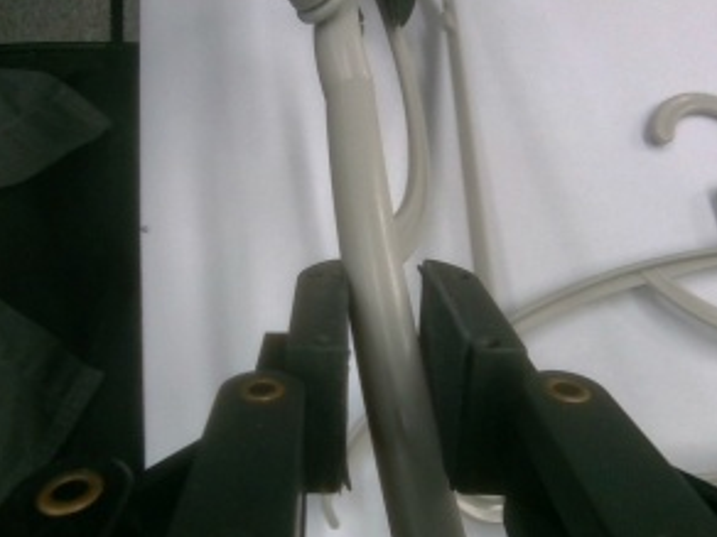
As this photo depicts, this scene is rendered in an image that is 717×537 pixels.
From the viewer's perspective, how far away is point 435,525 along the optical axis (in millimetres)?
83

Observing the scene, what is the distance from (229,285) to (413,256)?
8.1cm

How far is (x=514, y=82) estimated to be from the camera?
0.277m

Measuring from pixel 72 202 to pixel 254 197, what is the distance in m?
0.131

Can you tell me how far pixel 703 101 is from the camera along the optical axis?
0.282 meters

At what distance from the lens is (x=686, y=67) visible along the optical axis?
29.3 centimetres

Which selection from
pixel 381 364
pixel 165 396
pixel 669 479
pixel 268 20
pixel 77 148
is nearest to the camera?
pixel 669 479

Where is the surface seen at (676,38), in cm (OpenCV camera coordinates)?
(17.4, -12.7, 30.0)

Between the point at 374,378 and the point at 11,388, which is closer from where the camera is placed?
the point at 374,378

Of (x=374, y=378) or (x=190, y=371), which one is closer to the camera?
(x=374, y=378)

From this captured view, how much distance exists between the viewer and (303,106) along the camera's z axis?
0.257 meters

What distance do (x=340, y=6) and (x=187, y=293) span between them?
15.2 centimetres

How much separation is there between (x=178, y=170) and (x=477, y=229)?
139 mm

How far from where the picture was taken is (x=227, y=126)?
249 millimetres

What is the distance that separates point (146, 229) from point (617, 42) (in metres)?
0.263

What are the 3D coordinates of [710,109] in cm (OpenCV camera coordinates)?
(18.1, -8.2, 28.1)

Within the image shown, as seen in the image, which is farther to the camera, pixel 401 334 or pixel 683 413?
pixel 683 413

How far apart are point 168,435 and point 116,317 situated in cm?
10.1

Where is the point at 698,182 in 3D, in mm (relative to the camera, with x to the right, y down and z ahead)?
(167, -42, 269)

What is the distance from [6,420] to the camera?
0.798 ft

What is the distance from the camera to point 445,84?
27.2 cm

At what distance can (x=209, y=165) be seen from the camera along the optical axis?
0.241 meters

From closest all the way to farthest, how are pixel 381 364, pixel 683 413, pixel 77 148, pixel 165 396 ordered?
pixel 381 364, pixel 165 396, pixel 683 413, pixel 77 148
